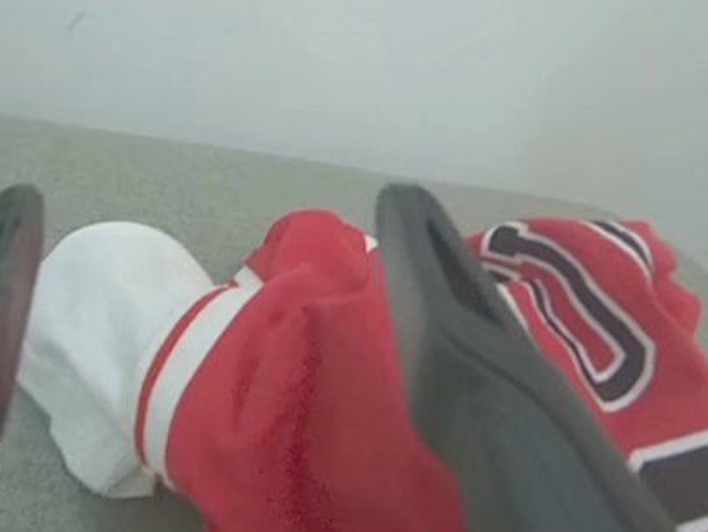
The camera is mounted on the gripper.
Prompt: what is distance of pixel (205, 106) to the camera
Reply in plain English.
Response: The depth of pixel (205, 106) is 633 millimetres.

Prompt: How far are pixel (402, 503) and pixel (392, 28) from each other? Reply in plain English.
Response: The straight-line distance between pixel (402, 503) and pixel (392, 28) is 548 millimetres.

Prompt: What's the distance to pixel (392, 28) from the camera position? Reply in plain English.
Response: From where the picture was taken, pixel (392, 28) is about 676 millimetres away.

